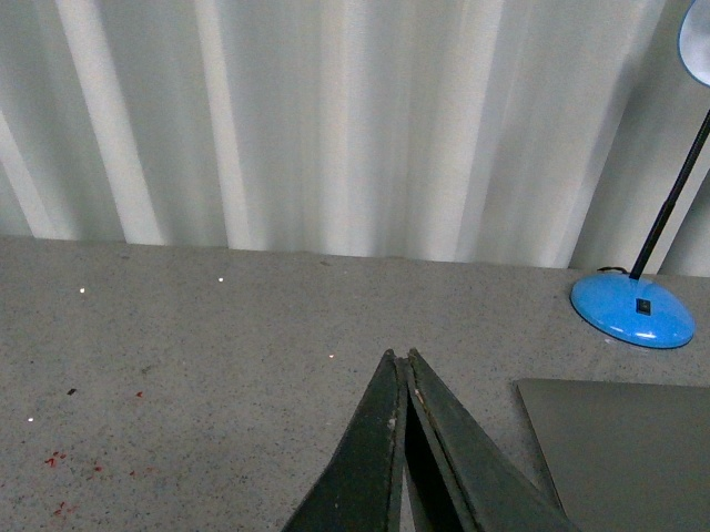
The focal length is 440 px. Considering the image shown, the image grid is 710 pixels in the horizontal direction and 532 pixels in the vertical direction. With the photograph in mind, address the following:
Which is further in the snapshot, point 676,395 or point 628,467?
point 676,395

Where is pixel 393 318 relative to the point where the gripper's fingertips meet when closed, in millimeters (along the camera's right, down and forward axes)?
(37, 33, 424)

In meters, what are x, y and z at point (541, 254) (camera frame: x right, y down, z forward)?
(0.274, -0.027, 0.644)

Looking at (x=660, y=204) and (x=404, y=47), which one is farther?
(x=660, y=204)

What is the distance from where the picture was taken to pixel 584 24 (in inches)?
19.19

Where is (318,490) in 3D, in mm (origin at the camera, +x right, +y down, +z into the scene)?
(-5, 30, 61)

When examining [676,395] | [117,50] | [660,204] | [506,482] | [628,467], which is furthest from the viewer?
[660,204]

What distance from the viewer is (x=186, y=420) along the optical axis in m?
0.383

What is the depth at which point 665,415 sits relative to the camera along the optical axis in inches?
16.22

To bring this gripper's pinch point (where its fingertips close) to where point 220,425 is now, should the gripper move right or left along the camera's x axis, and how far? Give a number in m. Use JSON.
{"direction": "left", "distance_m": 0.125}

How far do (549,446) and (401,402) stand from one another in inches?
14.04

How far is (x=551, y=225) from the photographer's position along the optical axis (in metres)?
0.617

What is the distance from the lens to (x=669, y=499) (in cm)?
34.0

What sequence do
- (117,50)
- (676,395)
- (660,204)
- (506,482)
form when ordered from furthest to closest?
(660,204) > (117,50) > (676,395) > (506,482)

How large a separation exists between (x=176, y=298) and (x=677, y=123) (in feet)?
2.127

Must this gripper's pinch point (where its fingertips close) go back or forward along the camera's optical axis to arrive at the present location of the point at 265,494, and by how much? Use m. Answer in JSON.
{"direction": "forward", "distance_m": 0.227}

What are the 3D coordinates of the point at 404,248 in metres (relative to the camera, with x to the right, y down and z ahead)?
(0.074, -0.036, 0.659)

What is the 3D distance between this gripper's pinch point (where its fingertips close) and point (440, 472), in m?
0.035

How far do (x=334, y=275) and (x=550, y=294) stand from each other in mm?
291

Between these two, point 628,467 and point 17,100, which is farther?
point 17,100

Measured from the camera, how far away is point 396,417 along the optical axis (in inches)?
2.98

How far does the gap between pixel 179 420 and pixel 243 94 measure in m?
0.372

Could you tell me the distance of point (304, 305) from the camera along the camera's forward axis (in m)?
0.538

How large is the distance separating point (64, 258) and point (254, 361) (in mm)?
355

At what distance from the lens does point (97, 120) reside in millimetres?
549

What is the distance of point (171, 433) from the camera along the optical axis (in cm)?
37.1

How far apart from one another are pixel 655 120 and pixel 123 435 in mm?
682
